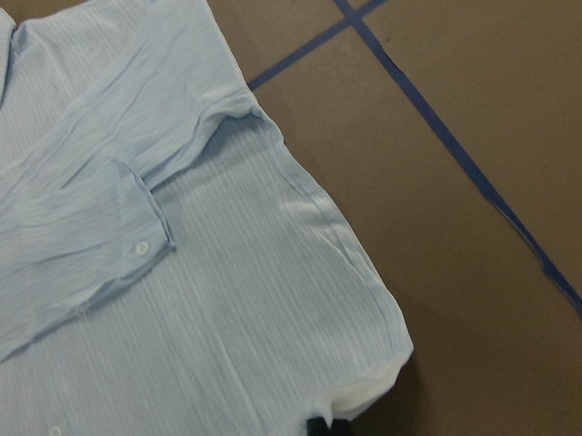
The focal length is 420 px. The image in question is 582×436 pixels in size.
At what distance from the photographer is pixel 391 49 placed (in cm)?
35.6

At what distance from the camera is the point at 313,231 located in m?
0.333

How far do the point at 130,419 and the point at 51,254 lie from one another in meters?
0.163

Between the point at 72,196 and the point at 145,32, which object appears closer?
the point at 72,196

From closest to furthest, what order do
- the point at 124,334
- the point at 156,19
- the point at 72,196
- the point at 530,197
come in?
1. the point at 530,197
2. the point at 124,334
3. the point at 72,196
4. the point at 156,19

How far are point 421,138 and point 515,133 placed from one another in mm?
67

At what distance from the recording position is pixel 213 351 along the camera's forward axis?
1.071 feet

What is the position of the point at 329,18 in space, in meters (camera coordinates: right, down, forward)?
(0.034, -0.179, 0.378)

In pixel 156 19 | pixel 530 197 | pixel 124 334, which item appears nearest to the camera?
pixel 530 197

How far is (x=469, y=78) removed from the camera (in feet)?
1.092

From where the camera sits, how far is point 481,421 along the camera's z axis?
274 mm

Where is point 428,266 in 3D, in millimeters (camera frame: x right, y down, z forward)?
(99, 36, 306)

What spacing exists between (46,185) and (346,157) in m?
0.288

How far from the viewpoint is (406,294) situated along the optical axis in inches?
12.02

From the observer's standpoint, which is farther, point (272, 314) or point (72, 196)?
point (72, 196)

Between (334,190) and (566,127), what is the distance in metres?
0.175

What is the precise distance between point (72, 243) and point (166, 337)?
0.128 m

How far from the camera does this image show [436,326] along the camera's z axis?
295mm

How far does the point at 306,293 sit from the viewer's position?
0.321m

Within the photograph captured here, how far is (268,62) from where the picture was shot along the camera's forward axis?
0.383m

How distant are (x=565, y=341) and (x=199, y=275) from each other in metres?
0.266

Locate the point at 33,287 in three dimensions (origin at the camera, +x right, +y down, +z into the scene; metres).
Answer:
(-0.236, 0.065, 0.382)

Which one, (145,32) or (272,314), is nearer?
(272,314)
